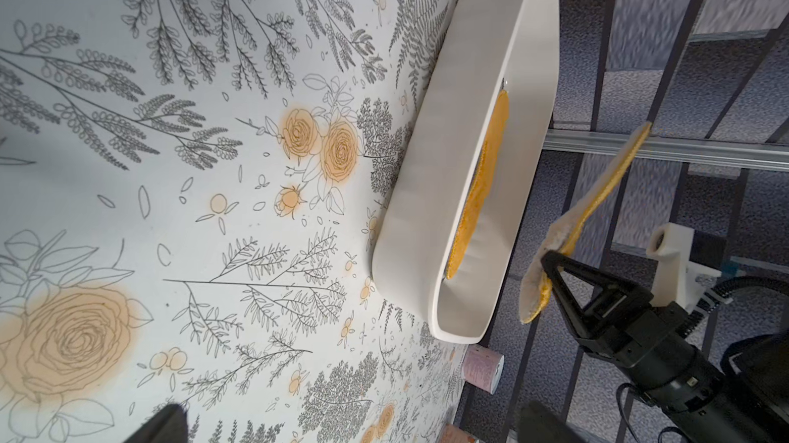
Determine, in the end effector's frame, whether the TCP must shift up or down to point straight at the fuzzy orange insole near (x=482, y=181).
down
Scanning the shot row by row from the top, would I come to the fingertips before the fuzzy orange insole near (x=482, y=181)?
no
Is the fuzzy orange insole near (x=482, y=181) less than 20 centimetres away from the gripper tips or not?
no
